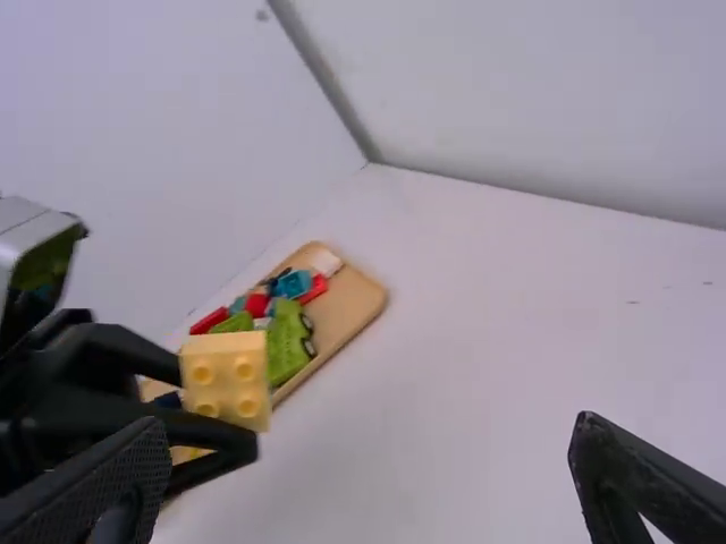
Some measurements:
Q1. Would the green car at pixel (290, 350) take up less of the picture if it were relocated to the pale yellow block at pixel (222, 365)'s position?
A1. No

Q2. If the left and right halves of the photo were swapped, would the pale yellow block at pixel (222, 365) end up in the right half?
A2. Yes

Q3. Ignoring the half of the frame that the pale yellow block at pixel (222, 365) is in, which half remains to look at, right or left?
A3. Right

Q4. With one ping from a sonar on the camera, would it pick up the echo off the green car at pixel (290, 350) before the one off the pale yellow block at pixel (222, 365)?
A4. No

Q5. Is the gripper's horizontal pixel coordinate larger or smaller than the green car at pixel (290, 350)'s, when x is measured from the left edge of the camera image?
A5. Larger

